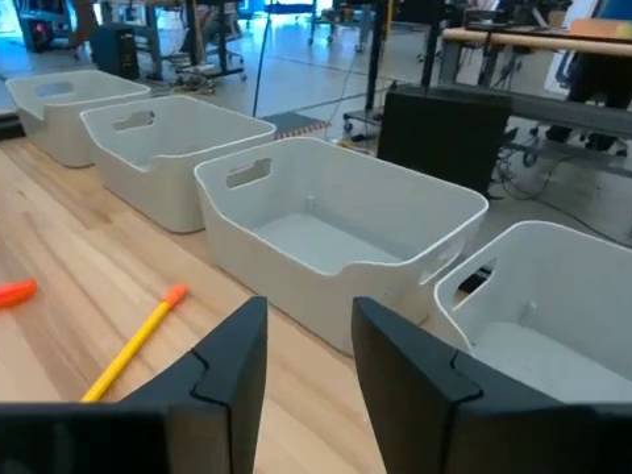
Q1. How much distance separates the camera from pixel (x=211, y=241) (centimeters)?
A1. Somewhere near 34.7 centimeters.

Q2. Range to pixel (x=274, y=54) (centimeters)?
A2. Pixel (x=274, y=54) sits about 507.3 centimeters away.

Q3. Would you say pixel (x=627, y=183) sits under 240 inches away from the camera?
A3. Yes.

